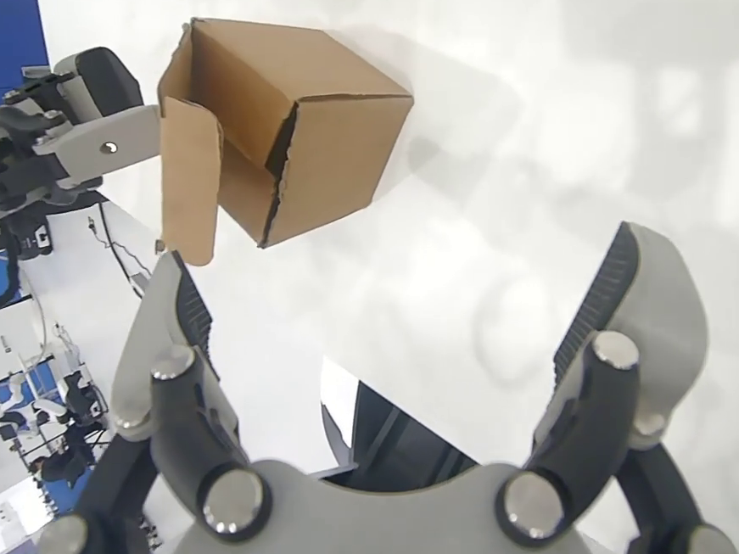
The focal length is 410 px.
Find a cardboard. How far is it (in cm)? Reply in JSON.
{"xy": [281, 129], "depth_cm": 16.4}
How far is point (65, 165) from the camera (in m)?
0.162
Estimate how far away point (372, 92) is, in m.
0.192
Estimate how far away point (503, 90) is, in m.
0.188
